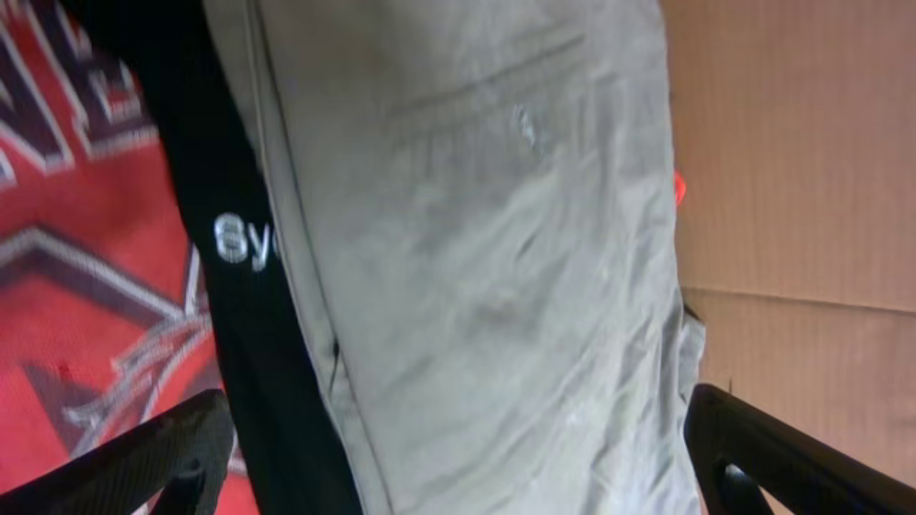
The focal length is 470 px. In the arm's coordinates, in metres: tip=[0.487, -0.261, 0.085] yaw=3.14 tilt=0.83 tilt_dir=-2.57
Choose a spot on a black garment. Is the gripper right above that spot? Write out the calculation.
Black garment: at (153, 33)
Spot straight below the gripper: (311, 364)
Error right in the picture ≈ -0.041 m
Error up in the picture ≈ 0.091 m
Picture right, in the arm's axes = (cos(yaw), sin(yaw)) = (cos(3.14), sin(3.14)) = (-1.000, 0.002)
Picture up, in the arm's axes = (-sin(yaw), cos(yaw)) = (-0.002, -1.000)
Move = error right * picture right + error up * picture up = -0.041 * (-1.000, 0.002) + 0.091 * (-0.002, -1.000) = (0.041, -0.091) m
Goal = tip + move = (0.487, -0.261) + (0.041, -0.091) = (0.528, -0.352) m
Distance to move = sqrt(0.041^2 + (-0.091)^2) = 0.100 m
Lined up (within 0.02 m)? 0.100 >= 0.02, so no
